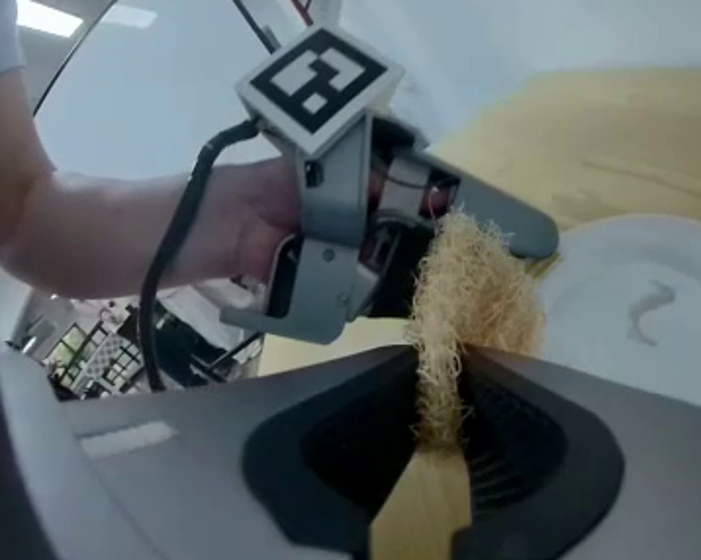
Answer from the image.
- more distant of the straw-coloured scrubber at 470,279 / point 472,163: point 472,163
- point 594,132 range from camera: 20 cm
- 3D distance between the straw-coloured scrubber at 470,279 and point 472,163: 29 cm
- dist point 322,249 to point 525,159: 26 cm
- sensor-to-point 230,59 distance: 187 cm
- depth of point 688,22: 9 cm
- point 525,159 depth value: 26 cm
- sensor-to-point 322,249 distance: 12 cm
